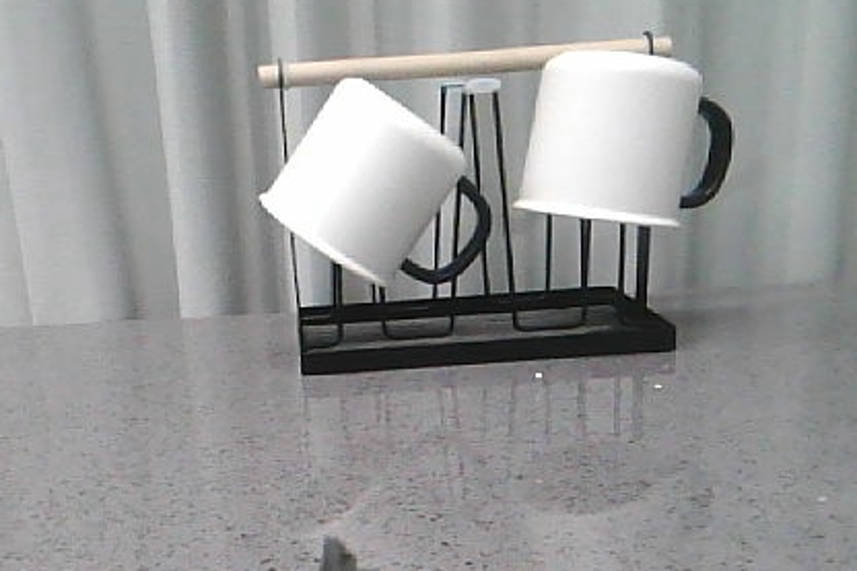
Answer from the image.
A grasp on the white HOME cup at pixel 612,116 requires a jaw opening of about 0.084 metres.
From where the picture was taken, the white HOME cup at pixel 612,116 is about 0.529 metres away.
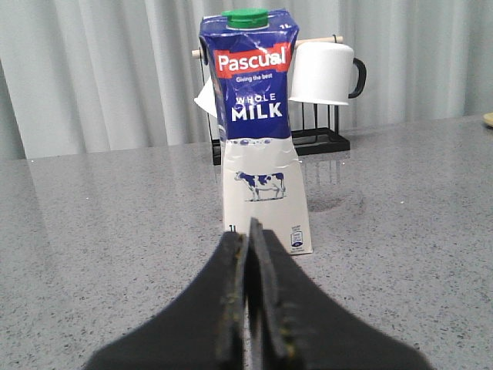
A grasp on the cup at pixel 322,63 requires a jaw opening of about 0.082 metres.
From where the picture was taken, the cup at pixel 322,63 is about 0.541 metres away.
